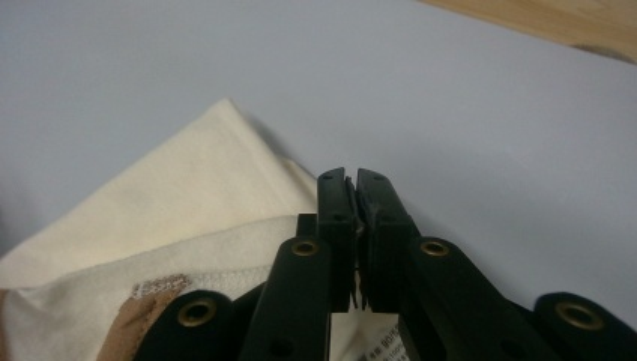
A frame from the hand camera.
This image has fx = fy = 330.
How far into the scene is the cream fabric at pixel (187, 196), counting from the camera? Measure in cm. 15.7 cm
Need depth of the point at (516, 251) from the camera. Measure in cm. 11.7 cm
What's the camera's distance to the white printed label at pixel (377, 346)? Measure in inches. 3.6 in
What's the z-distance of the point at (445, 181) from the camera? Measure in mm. 138 mm
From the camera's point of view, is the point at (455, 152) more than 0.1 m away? yep
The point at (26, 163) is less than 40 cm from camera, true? yep
